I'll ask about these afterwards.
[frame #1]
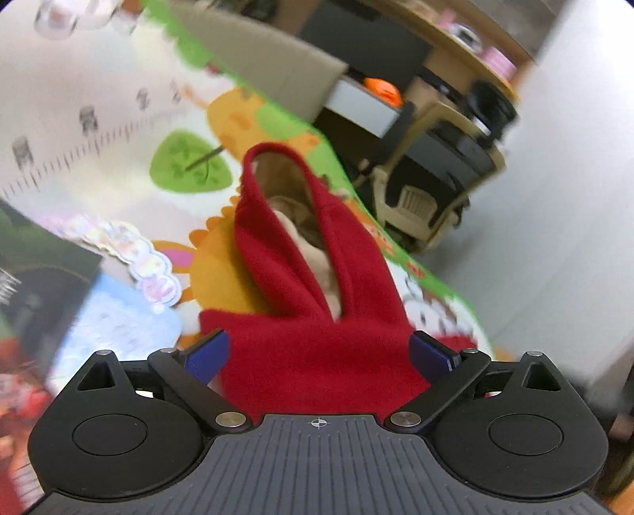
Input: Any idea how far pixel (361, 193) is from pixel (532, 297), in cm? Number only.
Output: 75.8
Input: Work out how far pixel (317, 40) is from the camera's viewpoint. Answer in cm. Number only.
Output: 129.1
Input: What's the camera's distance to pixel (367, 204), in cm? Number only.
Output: 106.9
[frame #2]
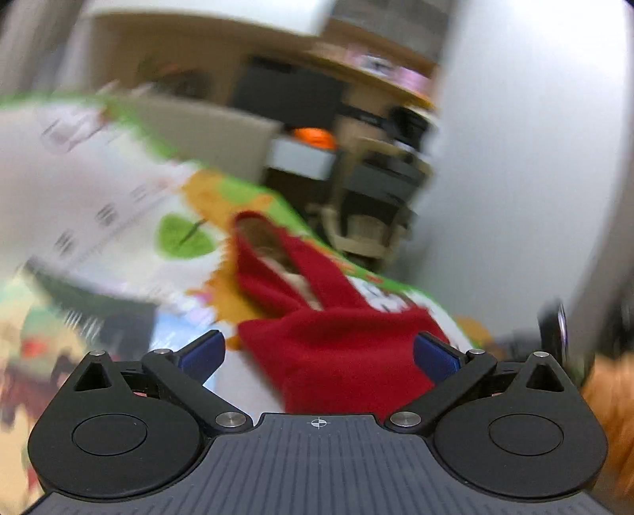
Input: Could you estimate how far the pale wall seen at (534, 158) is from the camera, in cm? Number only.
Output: 91.2
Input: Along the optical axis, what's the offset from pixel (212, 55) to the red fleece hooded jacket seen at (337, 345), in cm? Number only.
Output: -120.4
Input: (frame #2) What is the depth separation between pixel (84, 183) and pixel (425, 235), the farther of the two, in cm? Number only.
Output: 133.2
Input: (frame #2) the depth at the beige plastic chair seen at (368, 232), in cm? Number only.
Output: 131.1
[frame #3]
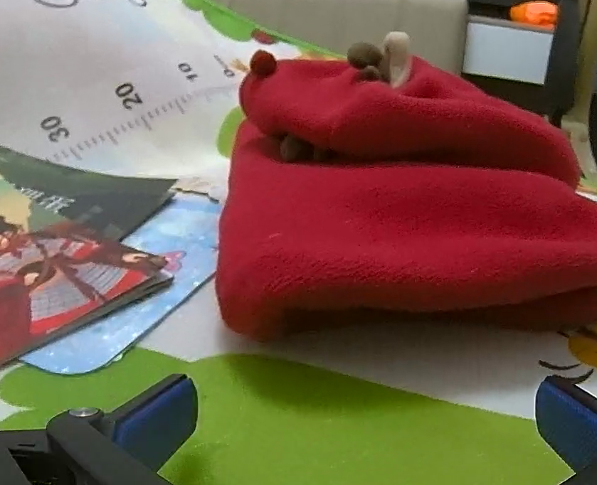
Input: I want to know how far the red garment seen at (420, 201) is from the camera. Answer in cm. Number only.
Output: 23.6
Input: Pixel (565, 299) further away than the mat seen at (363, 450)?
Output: yes
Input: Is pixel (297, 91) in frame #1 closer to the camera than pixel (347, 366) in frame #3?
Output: no
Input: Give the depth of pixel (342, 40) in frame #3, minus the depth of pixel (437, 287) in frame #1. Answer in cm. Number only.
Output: 86.1
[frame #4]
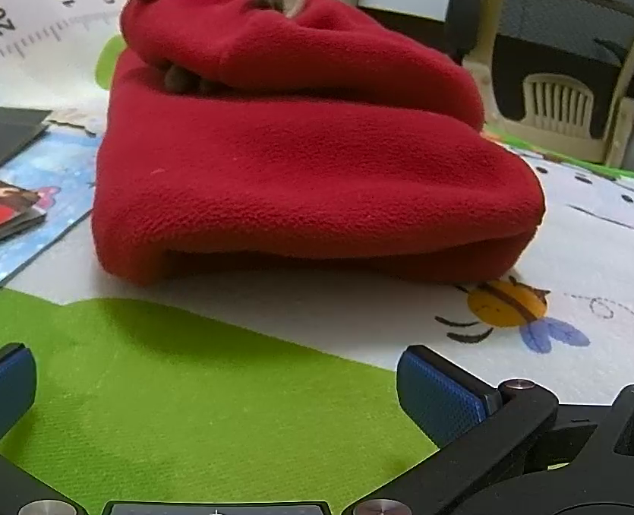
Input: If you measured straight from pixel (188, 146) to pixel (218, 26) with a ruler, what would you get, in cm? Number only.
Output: 9.7
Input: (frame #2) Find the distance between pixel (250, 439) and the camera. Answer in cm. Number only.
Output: 5.3
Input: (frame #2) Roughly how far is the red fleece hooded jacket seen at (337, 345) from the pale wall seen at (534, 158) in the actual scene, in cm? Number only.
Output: 116.3
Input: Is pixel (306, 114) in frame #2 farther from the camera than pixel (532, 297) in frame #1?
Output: yes
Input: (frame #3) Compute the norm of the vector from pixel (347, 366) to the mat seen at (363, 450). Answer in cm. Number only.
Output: 5.2
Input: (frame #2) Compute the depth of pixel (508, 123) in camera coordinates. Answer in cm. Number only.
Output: 107.8
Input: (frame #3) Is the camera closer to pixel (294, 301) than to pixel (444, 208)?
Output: yes
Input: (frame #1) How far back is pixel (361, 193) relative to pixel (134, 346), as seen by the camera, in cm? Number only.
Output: 90.4
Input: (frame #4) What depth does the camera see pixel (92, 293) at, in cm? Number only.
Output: 21.3
